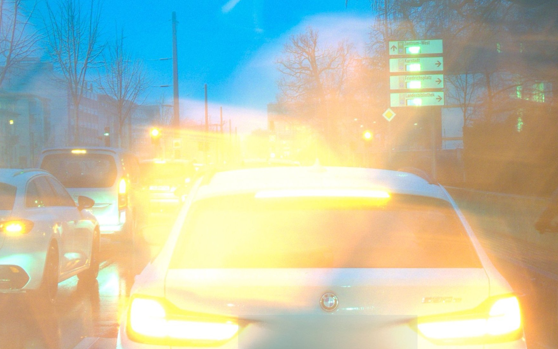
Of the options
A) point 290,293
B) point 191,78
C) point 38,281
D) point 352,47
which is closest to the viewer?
point 290,293

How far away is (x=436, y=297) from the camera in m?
4.21

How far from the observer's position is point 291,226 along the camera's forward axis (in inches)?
168

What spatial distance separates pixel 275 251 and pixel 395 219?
482mm

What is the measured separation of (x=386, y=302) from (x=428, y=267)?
0.69ft

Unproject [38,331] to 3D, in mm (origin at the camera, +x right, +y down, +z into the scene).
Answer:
(-2308, 1496, 10525)

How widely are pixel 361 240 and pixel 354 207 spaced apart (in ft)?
0.45

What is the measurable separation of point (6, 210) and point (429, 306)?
23.5ft

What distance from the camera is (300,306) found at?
424 centimetres

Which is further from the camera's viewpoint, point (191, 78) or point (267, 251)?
point (191, 78)

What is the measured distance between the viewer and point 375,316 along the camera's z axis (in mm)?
4210

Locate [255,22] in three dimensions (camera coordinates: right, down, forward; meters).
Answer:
(-0.77, -4.94, 35.77)

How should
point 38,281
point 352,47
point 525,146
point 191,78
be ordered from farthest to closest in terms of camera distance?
1. point 191,78
2. point 352,47
3. point 525,146
4. point 38,281

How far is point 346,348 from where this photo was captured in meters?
4.22

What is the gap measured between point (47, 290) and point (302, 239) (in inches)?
268

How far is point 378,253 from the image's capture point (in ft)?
13.9

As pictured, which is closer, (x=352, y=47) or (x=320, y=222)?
(x=320, y=222)

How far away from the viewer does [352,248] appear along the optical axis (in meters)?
4.29

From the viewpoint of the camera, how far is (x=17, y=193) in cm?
1065

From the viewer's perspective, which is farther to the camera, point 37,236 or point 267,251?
point 37,236

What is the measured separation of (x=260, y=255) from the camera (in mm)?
4287

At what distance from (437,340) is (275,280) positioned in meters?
0.67

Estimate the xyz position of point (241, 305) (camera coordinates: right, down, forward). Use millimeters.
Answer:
(-145, 503, 4232)
